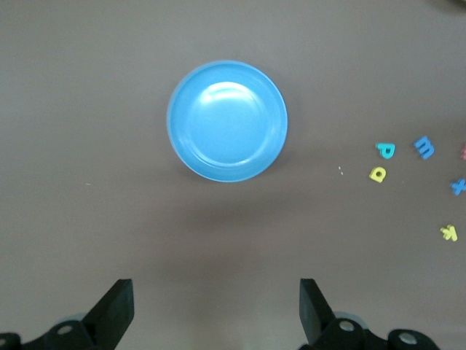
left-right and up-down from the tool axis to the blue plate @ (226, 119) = Left by 0.5 cm, then up by 13.3 cm.
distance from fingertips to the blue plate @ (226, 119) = 35.7 cm.
